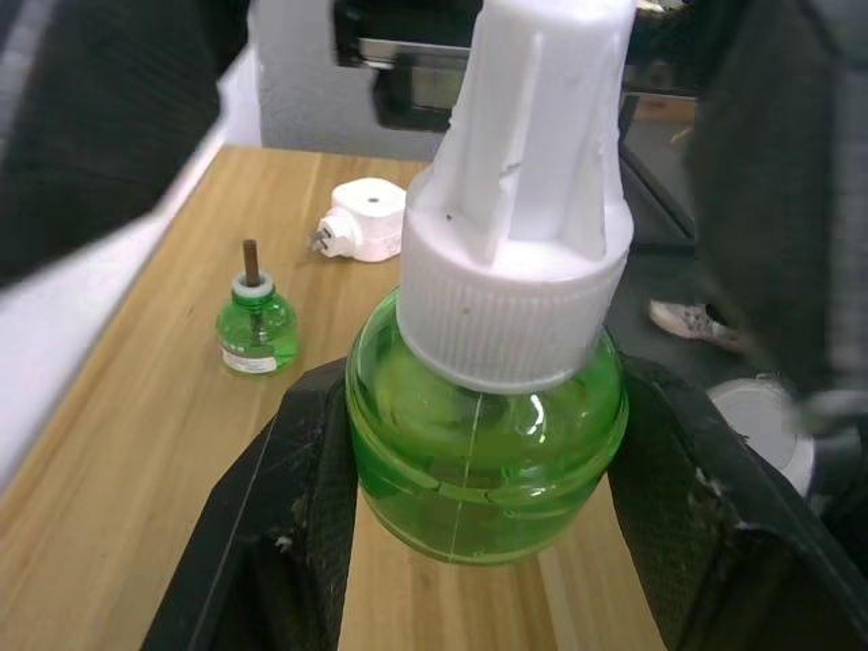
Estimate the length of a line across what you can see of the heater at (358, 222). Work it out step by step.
Actual span ≈ 6.3 cm
Edges: (354, 259), (364, 178)
Span in pixels = √((364 - 354)² + (259 - 178)²) = 82 px
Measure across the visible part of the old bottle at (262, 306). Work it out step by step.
Actual span ≈ 3.5 cm
Edges: (223, 306), (292, 306)
Span in pixels = 292 - 223 = 69 px
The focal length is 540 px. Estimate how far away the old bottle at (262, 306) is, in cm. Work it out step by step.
Distance = focal length × actual span / span in pixels = 540 × 3.5 / 69 = 27.4 cm
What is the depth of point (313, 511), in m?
0.060
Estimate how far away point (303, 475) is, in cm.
6.2
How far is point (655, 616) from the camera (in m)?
0.070
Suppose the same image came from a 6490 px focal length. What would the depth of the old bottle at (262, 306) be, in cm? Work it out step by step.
Distance = focal length × actual span / span in pixels = 6490 × 3.5 / 69 = 329.2 cm
